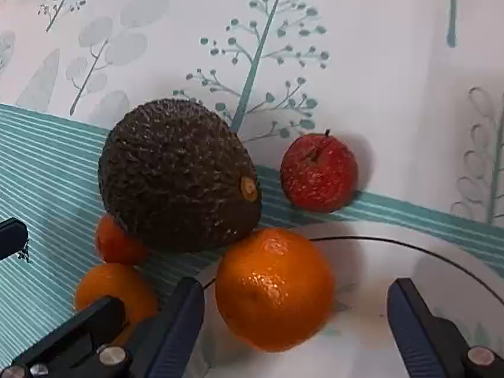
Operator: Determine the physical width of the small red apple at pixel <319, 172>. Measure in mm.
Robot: 32 mm
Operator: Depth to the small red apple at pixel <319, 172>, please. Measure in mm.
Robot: 137 mm
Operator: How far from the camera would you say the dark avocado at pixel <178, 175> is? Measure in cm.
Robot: 11.7 cm
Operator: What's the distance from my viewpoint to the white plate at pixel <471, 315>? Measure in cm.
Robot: 13.4 cm
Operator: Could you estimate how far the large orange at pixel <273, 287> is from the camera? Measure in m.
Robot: 0.117 m
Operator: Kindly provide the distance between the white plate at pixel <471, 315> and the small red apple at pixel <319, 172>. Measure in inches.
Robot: 3.5 in
